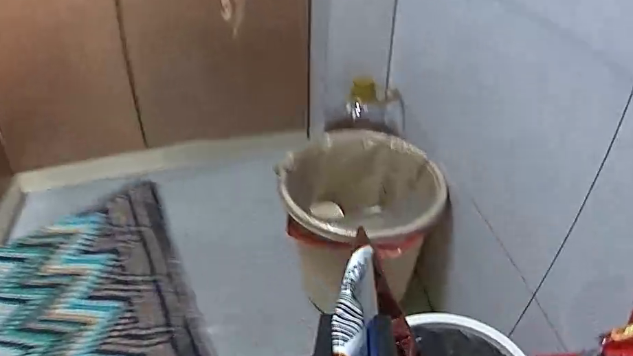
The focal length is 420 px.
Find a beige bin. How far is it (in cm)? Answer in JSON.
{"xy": [352, 179], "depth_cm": 82.9}
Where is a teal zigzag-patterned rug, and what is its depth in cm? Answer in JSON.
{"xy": [23, 341], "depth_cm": 22.4}
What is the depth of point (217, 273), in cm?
87.5
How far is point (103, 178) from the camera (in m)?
1.061
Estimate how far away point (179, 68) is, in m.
0.928
